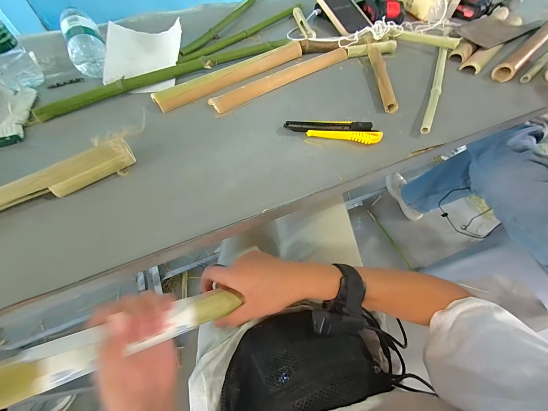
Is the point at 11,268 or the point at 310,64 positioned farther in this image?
the point at 310,64

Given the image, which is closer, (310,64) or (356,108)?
(356,108)

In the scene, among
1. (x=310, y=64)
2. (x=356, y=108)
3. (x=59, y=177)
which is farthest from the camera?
(x=310, y=64)

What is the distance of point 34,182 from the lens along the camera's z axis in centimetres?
27.6

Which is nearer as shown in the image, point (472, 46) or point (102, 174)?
point (102, 174)

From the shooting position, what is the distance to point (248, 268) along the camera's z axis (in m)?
0.30

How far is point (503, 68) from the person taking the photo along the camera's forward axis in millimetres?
457

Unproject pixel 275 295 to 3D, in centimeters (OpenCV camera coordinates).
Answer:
(0.2, 11.7, 29.8)

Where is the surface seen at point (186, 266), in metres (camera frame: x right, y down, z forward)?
(-0.403, 0.280, 1.068)

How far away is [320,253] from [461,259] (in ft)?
2.57

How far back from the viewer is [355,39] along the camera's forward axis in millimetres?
512

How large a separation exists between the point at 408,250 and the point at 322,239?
990 mm

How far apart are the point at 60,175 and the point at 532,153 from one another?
2.938ft

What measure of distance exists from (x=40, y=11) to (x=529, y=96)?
4.959ft

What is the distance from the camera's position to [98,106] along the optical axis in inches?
15.83

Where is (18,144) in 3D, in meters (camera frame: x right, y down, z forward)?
(-0.391, -0.094, 0.353)

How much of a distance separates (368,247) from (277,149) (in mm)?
976

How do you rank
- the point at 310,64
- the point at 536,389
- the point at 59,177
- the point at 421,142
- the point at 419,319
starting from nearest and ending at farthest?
the point at 536,389
the point at 59,177
the point at 419,319
the point at 421,142
the point at 310,64

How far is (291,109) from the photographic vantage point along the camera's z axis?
16.06 inches

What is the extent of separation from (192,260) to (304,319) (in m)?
0.83

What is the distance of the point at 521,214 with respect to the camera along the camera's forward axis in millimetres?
540

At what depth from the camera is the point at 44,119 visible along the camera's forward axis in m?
0.38

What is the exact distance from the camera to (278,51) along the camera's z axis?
18.95 inches
